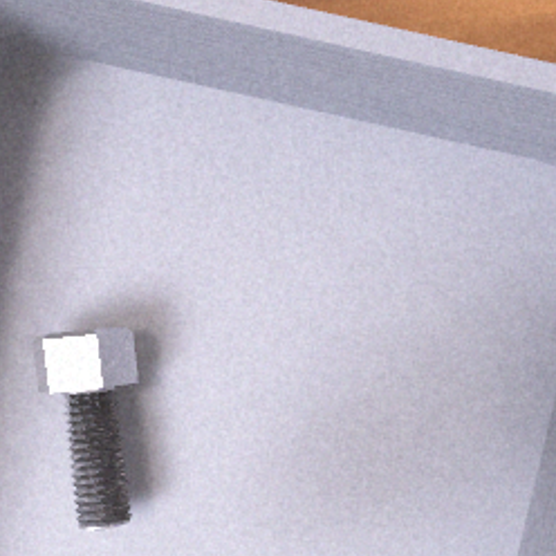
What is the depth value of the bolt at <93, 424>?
162 millimetres
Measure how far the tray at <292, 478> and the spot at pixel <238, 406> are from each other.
21 millimetres
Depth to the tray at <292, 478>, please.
173 millimetres
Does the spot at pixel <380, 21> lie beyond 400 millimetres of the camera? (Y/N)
N
